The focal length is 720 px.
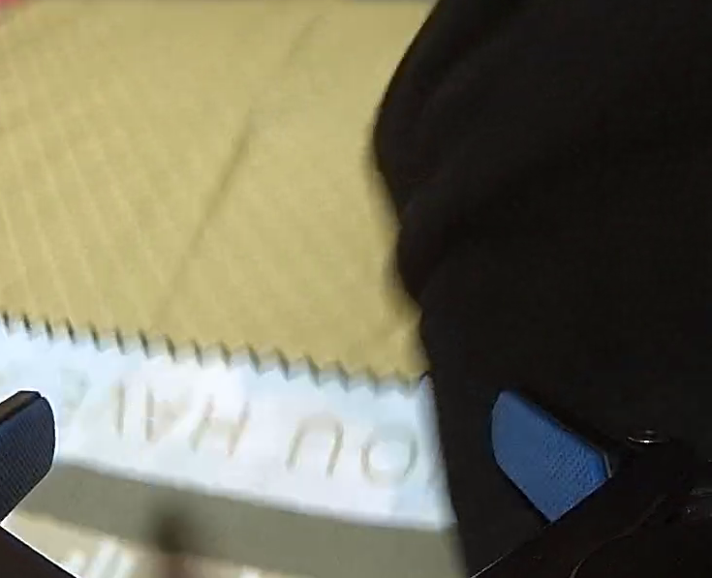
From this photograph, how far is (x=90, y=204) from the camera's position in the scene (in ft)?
0.949

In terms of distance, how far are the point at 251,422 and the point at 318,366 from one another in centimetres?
3.0

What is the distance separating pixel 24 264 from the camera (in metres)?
0.271

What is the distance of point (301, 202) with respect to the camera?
28.5 cm

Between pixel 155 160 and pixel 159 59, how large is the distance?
0.088 m

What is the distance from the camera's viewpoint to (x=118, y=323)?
0.819ft

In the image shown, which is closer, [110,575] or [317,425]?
[110,575]

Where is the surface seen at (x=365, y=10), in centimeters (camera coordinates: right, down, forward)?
(0.8, -16.0, 39.5)

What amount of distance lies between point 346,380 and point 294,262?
0.054m

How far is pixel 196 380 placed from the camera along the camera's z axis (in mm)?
232

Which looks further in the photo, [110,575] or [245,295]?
[245,295]

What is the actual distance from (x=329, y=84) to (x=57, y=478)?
0.219 m

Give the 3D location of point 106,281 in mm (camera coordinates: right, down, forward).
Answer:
(-94, -2, 263)

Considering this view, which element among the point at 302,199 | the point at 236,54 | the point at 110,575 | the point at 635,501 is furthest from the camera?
the point at 236,54

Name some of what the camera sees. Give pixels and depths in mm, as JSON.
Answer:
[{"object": "yellow-green cloth", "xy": [105, 167], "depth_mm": 304}]

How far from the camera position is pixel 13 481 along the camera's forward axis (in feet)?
0.376

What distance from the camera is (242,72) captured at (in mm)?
344

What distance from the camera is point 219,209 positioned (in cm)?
28.3
